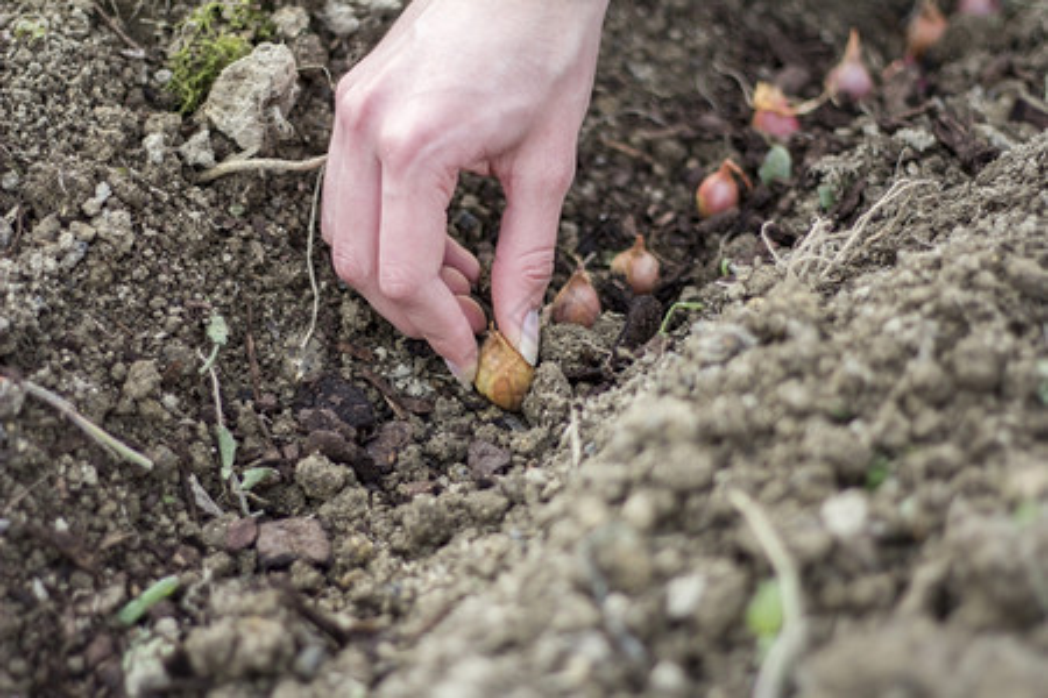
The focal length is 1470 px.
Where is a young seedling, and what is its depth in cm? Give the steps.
Pixel: (222, 429)
Edges: (213, 315), (245, 513)
Span in pixels = √((245 − 213)² + (513 − 315)²) = 201 px
Real span ≈ 6.5 cm
Depth = focal length × real span / span in pixels = 1470 × 6.5 / 201 = 47.5 cm
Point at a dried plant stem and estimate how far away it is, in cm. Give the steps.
Pixel: (313, 275)
Edges: (299, 380), (322, 166)
Span in pixels = √((322 − 299)² + (380 − 166)²) = 215 px
Real span ≈ 7.5 cm
Depth = focal length × real span / span in pixels = 1470 × 7.5 / 215 = 51.3 cm
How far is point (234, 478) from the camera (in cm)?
45.7
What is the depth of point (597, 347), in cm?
49.8
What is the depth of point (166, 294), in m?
0.483
